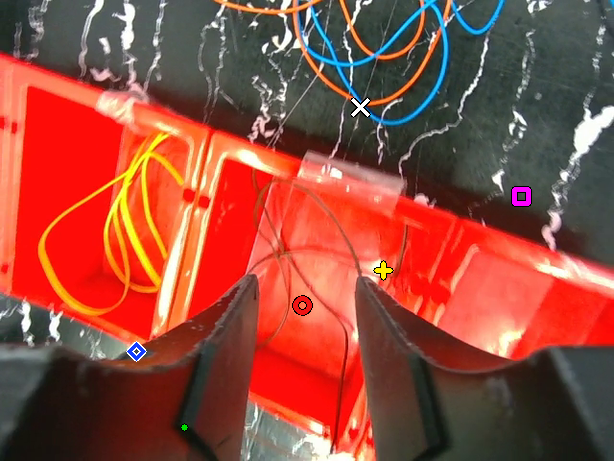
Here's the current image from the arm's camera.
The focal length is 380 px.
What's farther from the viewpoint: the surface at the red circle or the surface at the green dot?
It's the surface at the red circle.
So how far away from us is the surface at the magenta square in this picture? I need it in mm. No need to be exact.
About 222 mm from the camera.
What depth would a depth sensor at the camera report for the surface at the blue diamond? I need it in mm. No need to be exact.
The depth is 76 mm.
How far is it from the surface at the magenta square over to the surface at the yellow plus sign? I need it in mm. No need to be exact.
Looks like 94 mm.
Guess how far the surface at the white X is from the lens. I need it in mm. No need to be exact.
Maybe 233 mm.
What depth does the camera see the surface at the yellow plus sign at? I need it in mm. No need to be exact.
I'd say 250 mm.
